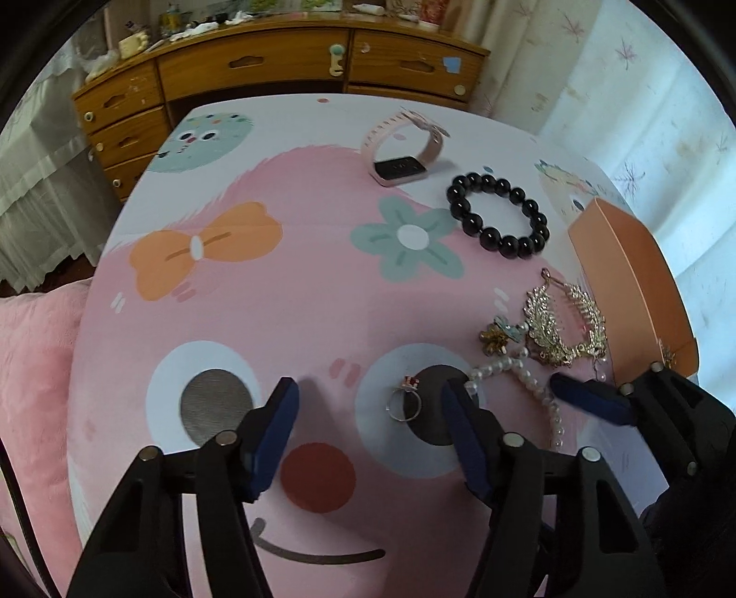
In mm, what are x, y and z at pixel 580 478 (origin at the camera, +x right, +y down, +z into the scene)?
(58, 45, 50)

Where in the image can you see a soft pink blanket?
[32,368]

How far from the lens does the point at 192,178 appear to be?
0.181 m

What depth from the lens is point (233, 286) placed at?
14.6cm

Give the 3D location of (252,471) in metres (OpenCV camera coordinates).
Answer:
(-0.032, 0.044, 0.066)

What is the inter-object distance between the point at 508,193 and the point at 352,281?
167 mm

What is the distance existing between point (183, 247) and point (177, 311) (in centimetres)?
4.7

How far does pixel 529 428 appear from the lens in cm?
13.2

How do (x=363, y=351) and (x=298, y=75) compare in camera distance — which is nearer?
(x=363, y=351)

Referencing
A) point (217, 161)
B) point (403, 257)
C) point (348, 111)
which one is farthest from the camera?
point (348, 111)

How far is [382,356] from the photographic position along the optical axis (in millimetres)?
141

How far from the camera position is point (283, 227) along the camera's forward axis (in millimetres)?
168

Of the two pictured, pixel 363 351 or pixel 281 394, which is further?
pixel 363 351

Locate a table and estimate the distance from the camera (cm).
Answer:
(285,295), 14.8 cm

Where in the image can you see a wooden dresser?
[258,69]

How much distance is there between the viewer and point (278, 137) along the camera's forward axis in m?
0.213

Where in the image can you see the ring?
(405, 403)

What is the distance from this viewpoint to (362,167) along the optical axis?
0.203 meters

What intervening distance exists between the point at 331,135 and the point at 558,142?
43.7 cm

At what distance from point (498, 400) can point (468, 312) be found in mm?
54

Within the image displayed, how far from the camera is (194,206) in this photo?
0.168 m
